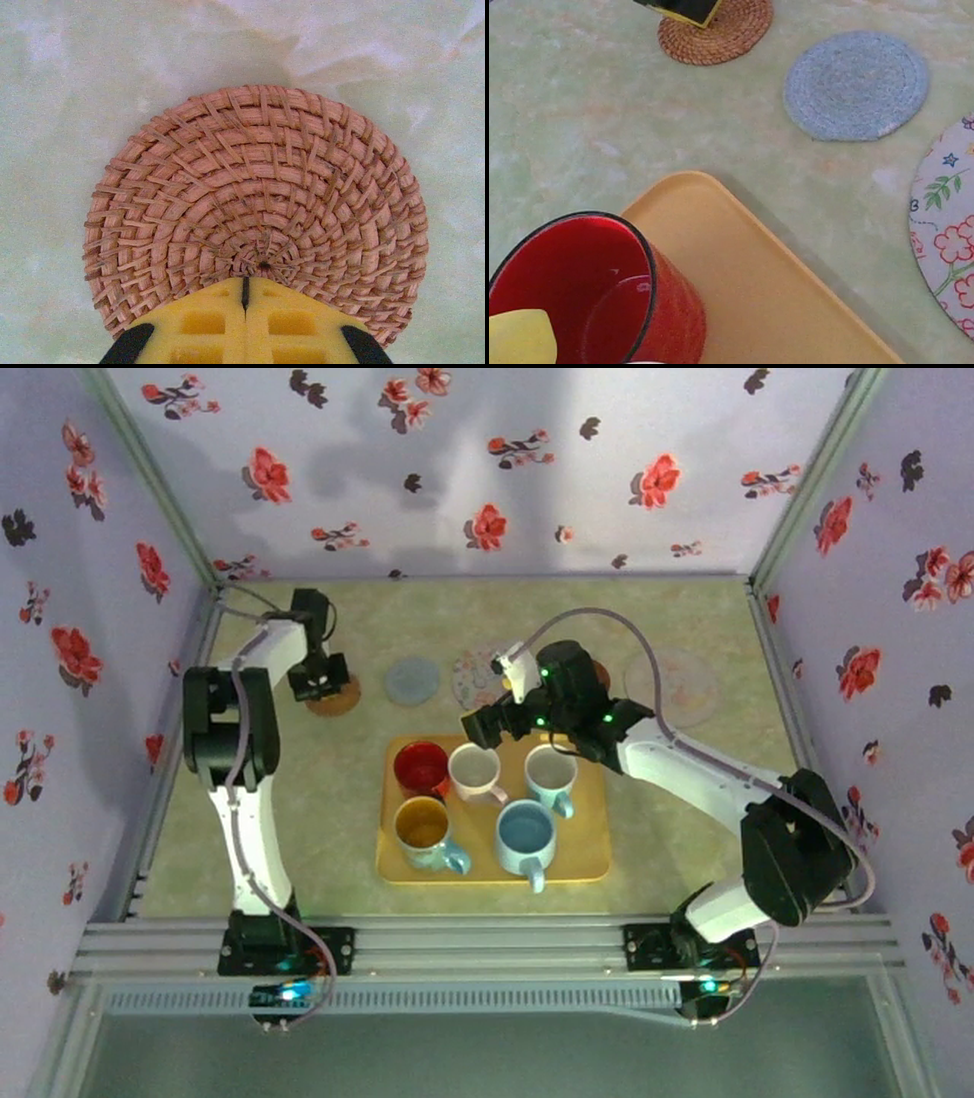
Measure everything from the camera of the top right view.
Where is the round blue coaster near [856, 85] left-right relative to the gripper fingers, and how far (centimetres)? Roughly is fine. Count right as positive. +6
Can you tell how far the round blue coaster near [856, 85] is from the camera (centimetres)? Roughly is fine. 34
